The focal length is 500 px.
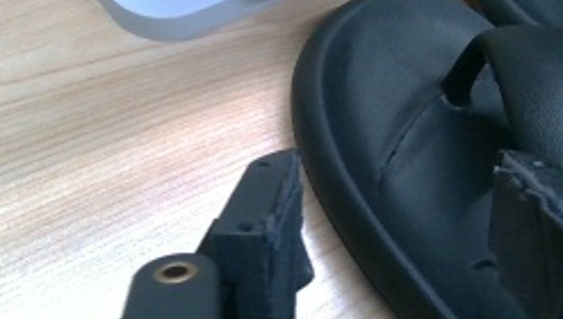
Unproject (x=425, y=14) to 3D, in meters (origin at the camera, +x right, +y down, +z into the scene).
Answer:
(0.060, -0.060, 0.201)

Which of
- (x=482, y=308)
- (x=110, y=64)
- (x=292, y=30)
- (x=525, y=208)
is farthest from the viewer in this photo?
(x=292, y=30)

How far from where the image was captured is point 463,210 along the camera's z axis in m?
0.162

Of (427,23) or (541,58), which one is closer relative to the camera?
(541,58)

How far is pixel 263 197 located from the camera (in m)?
0.087

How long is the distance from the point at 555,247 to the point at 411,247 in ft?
0.235

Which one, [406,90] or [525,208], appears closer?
[525,208]

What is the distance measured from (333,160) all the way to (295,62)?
60mm

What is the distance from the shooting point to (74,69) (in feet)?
0.623

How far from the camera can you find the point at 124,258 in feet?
0.516

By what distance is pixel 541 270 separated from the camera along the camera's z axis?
81mm

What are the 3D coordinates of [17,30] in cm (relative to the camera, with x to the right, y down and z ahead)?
(-9.5, -4.6, 19.6)

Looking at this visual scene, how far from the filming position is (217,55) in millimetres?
202

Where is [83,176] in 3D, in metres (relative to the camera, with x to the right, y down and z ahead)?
(-0.063, 0.006, 0.170)

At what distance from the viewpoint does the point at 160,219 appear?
0.165m

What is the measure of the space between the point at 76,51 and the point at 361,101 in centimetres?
10.6

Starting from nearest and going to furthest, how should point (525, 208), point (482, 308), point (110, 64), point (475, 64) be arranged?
point (525, 208) < point (482, 308) < point (475, 64) < point (110, 64)

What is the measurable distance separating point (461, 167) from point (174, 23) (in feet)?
0.393

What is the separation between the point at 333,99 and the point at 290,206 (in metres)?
0.089

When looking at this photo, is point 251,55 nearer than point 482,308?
No

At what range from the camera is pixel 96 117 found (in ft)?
0.594

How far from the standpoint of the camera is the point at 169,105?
0.614 ft

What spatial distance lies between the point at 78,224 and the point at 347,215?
0.083 m
